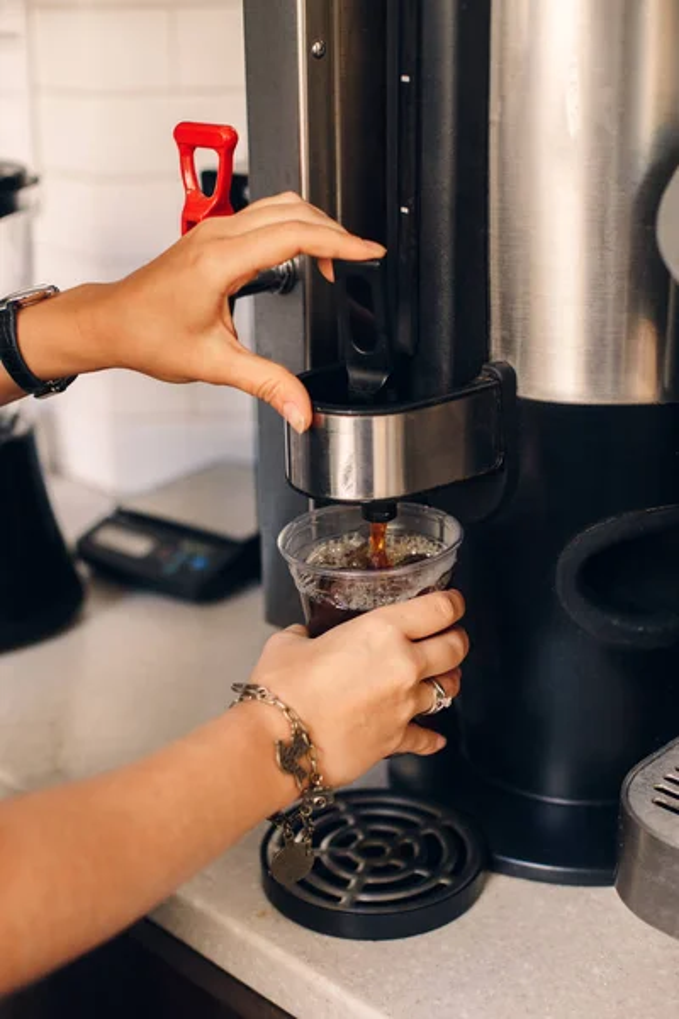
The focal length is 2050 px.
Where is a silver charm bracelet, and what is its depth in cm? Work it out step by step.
Position in the image: (306, 787)
Edge pixels: (265, 686), (304, 877)
Apparent span = √((304 − 265)² + (877 − 686)²) = 195 px
True span ≈ 10.0 cm
Distance from the camera = focal length × true span ÷ apparent span = 2050 × 10.0 ÷ 195 = 105.1 cm
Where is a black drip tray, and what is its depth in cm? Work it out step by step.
Position in the image: (382, 868)
Edge pixels: (263, 885), (484, 855)
Apparent span = √((484 − 263)² + (885 − 855)²) = 223 px
True span ≈ 12.6 cm
Distance from the camera = focal length × true span ÷ apparent span = 2050 × 12.6 ÷ 223 = 115.8 cm
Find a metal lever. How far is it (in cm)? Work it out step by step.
Position in the image: (364, 326)
Edge pixels: (359, 262), (369, 401)
Apparent span = √((369 − 359)² + (401 − 262)²) = 139 px
True span ≈ 7.4 cm
Distance from the camera = focal length × true span ÷ apparent span = 2050 × 7.4 ÷ 139 = 109.1 cm
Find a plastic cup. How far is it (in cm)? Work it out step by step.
Position in the image: (365, 583)
Edge pixels: (292, 576), (460, 544)
Apparent span = √((460 − 292)² + (576 − 544)²) = 171 px
True span ≈ 9.2 cm
Distance from the camera = focal length × true span ÷ apparent span = 2050 × 9.2 ÷ 171 = 110.3 cm
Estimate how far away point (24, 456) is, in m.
1.474
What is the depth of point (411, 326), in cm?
110.7
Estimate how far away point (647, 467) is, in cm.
112.1
